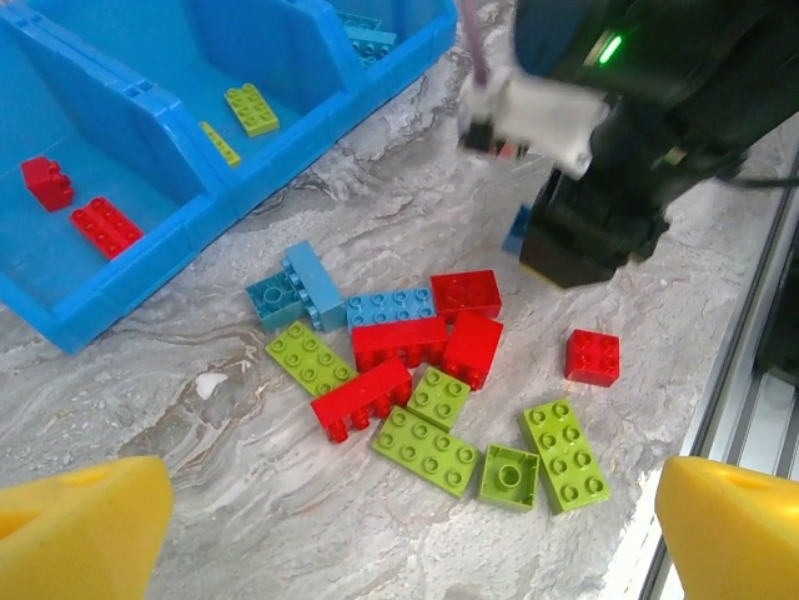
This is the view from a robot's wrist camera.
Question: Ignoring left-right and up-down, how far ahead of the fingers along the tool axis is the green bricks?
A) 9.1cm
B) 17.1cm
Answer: B) 17.1cm

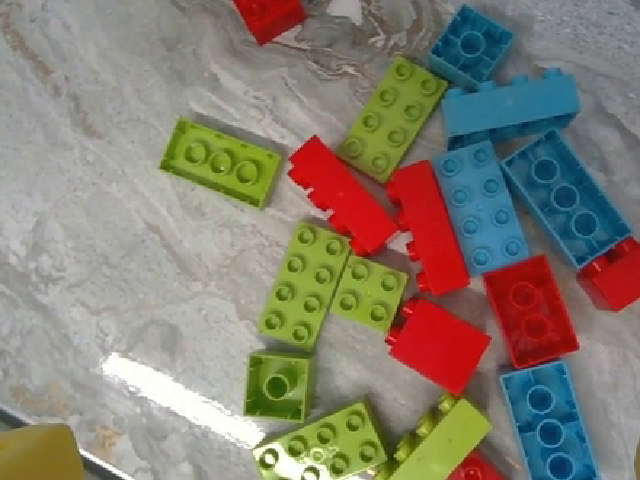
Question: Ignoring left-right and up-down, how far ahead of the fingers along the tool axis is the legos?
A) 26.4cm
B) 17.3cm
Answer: B) 17.3cm

